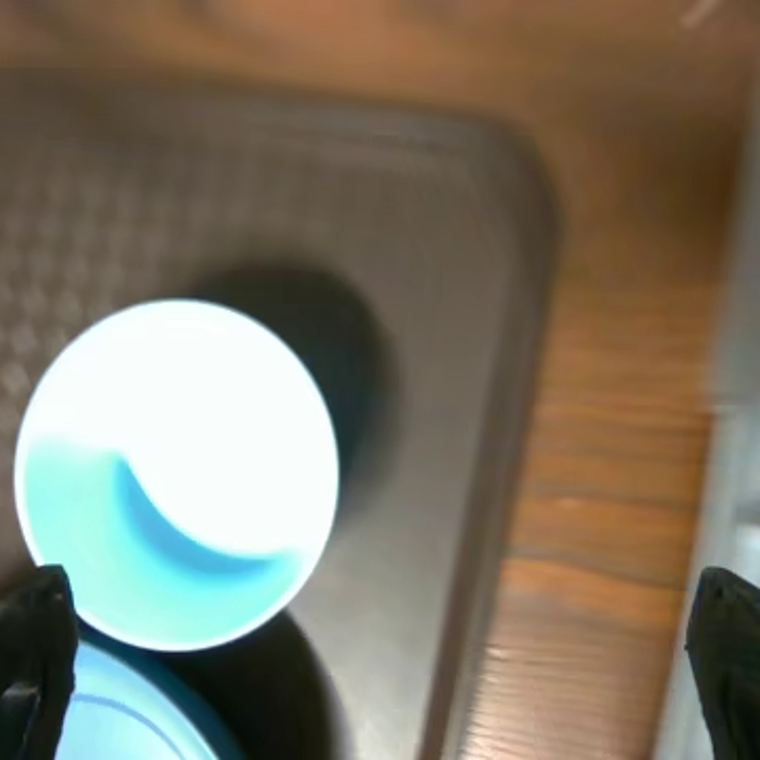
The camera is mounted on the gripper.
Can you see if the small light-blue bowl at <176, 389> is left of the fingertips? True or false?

true

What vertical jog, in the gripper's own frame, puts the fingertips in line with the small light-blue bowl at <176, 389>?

down 0.053 m

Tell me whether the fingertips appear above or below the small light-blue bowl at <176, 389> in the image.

below

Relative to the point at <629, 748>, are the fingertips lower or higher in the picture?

higher

